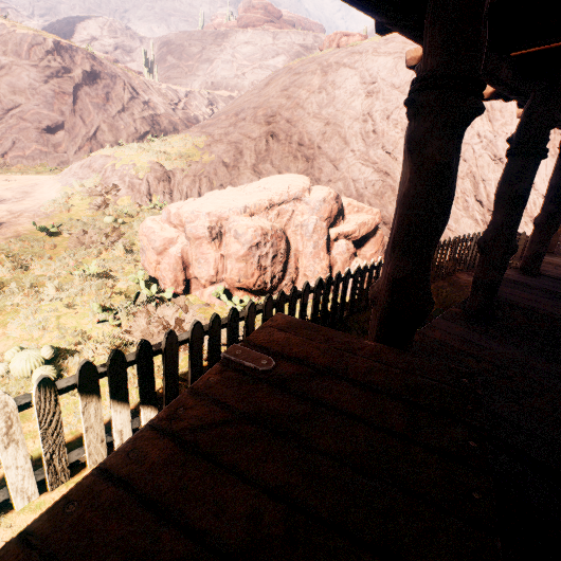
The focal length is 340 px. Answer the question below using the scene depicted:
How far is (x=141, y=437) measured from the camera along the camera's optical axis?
103cm

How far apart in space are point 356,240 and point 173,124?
29.0 m

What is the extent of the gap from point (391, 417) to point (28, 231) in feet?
35.2

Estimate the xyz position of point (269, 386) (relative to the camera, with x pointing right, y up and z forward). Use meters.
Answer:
(-0.04, -0.40, 1.29)

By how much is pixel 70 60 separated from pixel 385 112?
89.2ft

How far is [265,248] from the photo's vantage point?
5.73m

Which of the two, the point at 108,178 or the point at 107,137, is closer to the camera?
the point at 108,178

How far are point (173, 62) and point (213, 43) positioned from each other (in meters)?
7.25

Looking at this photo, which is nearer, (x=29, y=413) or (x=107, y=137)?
(x=29, y=413)

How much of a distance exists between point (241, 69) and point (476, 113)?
2212 inches

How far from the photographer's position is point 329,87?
15088 mm

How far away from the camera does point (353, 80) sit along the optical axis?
577 inches

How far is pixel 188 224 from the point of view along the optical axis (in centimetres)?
587

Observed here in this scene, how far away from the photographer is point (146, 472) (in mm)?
926

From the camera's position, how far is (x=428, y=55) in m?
1.67

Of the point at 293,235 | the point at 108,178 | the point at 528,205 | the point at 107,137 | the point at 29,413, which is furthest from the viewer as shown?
the point at 107,137

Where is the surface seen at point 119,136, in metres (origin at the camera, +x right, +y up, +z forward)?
(-12.56, 11.24, 25.31)

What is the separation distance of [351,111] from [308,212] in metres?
9.48

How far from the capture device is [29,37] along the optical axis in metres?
24.5

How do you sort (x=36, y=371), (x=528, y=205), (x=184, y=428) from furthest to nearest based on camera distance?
(x=528, y=205)
(x=36, y=371)
(x=184, y=428)

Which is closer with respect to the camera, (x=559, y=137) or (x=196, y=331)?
(x=196, y=331)

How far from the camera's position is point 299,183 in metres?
6.74

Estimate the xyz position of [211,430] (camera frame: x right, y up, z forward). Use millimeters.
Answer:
(-219, -465, 1078)
